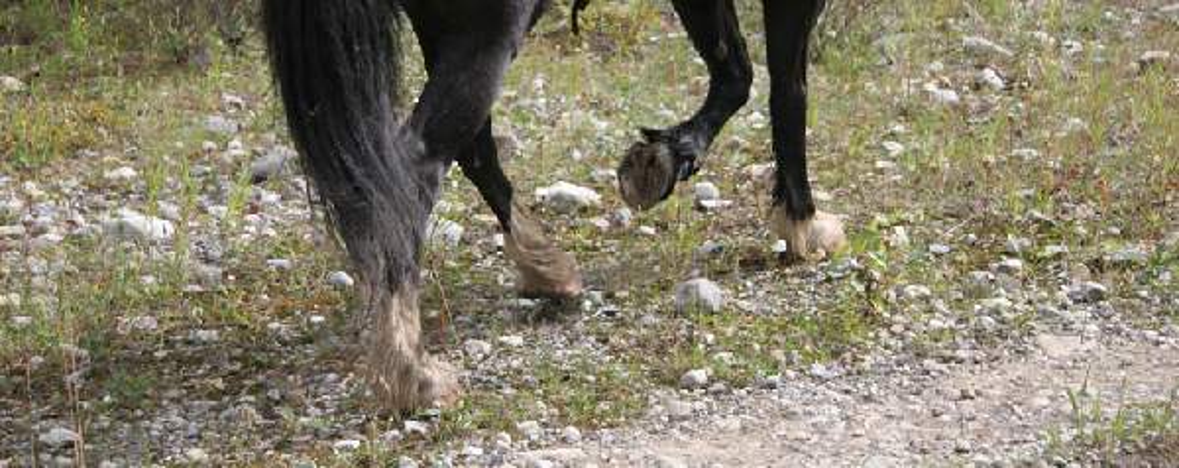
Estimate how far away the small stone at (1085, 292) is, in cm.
1166.8
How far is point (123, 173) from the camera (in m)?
14.406
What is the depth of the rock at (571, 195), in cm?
1401.6
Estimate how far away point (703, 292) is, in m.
11.492
